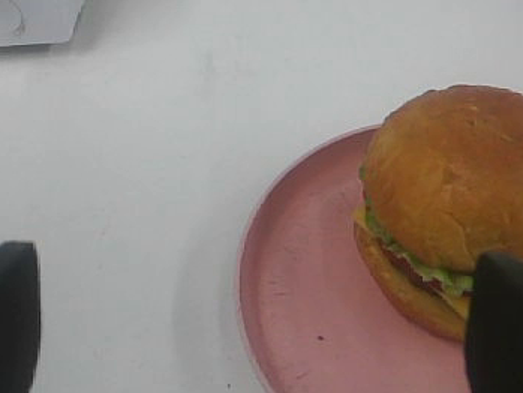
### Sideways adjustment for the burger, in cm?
9.6 cm to the right

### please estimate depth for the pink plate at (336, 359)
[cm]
36.6 cm

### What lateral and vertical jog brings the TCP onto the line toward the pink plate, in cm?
4.0 cm to the right; 17.4 cm down

